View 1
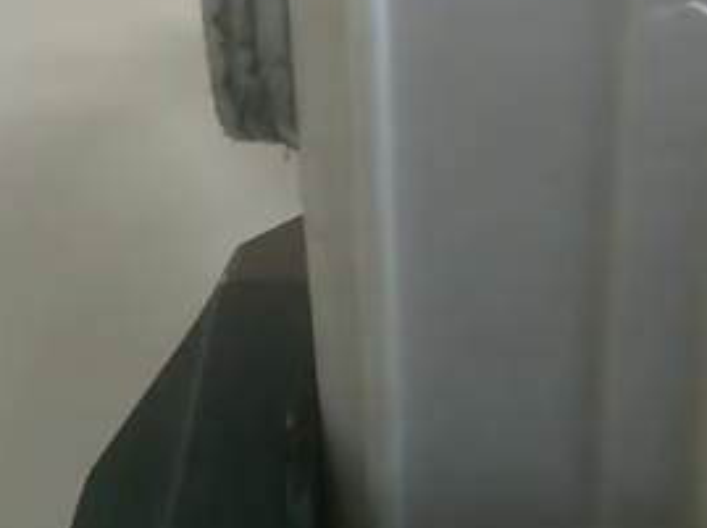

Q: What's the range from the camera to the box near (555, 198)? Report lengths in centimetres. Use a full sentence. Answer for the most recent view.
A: The z-distance from the camera to the box near (555, 198) is 5.8 cm.
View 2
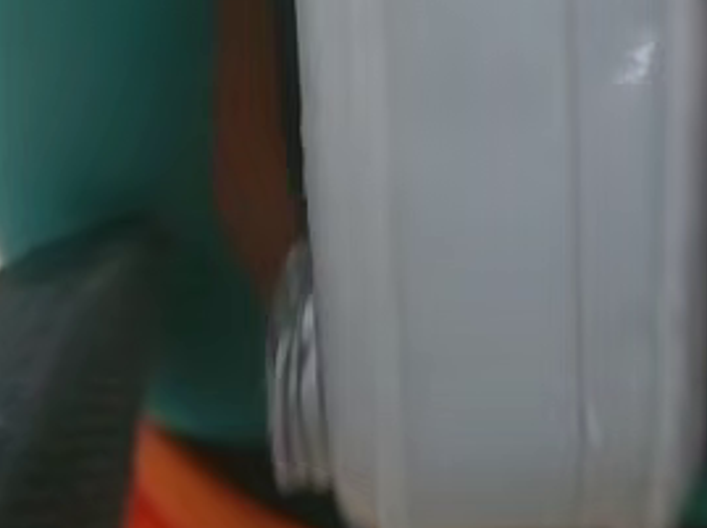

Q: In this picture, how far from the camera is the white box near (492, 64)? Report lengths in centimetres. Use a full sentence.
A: Along the camera's viewing axis, the white box near (492, 64) is 6.9 cm out.
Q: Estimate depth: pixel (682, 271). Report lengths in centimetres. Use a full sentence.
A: The picture puts pixel (682, 271) at a depth of 7.3 cm.
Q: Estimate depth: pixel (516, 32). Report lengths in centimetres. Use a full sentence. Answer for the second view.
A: From the look of it, pixel (516, 32) is 6.8 cm from the camera.
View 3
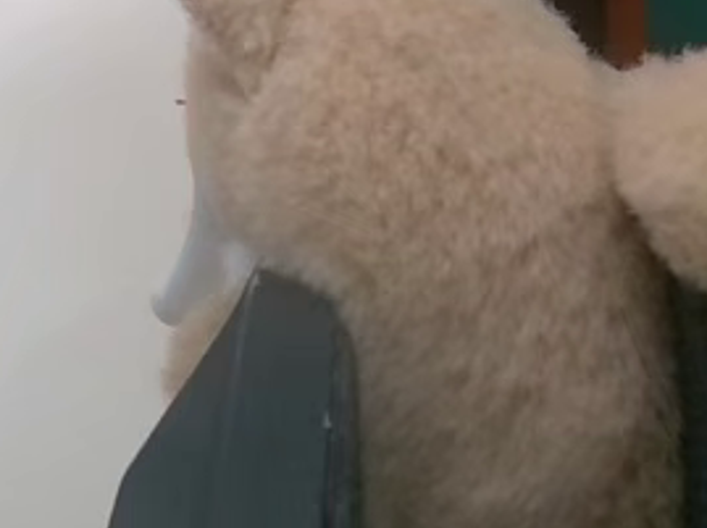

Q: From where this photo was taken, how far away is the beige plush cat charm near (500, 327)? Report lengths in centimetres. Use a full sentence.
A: The beige plush cat charm near (500, 327) appears at a camera distance of 7.6 cm.
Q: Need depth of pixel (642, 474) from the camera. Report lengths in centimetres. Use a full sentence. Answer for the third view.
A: The range from the camera to pixel (642, 474) is 7.7 cm.
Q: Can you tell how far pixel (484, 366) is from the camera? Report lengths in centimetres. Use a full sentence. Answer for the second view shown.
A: The z-distance from the camera to pixel (484, 366) is 7.7 cm.
